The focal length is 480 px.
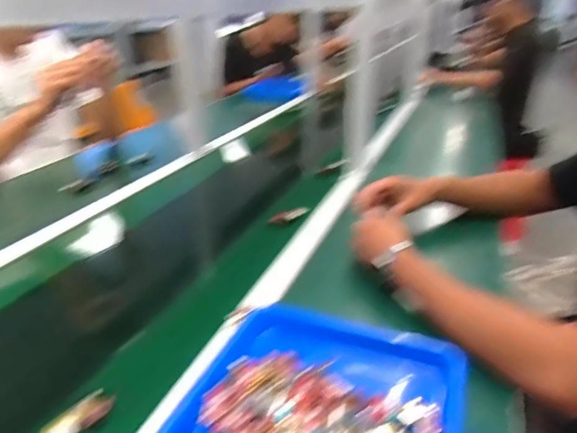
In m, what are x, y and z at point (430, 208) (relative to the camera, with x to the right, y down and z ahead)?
(0.268, -0.016, 0.895)

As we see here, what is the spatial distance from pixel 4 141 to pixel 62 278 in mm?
330

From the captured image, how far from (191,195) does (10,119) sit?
0.501 m

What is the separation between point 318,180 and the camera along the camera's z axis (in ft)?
3.830

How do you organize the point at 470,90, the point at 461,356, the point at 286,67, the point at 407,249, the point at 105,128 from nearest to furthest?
1. the point at 461,356
2. the point at 407,249
3. the point at 105,128
4. the point at 470,90
5. the point at 286,67

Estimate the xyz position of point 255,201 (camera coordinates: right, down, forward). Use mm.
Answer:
(-102, -47, 1458)

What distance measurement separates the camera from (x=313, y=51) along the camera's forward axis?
202.9cm

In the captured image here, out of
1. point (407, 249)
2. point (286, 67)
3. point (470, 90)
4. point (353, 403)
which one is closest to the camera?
point (353, 403)

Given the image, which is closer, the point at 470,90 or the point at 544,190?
the point at 544,190

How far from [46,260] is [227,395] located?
87.4cm

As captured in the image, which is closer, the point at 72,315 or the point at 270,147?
the point at 72,315

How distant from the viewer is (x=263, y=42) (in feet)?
6.758

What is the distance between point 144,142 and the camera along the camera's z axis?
1385 millimetres

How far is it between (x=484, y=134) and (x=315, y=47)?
77.9 cm

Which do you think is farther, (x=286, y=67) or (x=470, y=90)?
(x=286, y=67)

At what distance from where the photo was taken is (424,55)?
1871mm

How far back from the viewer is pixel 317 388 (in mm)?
460

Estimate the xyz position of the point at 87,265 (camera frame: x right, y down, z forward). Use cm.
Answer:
(-47.5, 11.5, 112.1)

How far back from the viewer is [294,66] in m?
2.133

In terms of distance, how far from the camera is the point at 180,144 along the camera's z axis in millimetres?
1432

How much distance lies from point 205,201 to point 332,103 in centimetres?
90.0

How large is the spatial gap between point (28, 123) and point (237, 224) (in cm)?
64.2

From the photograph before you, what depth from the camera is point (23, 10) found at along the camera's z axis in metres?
1.494
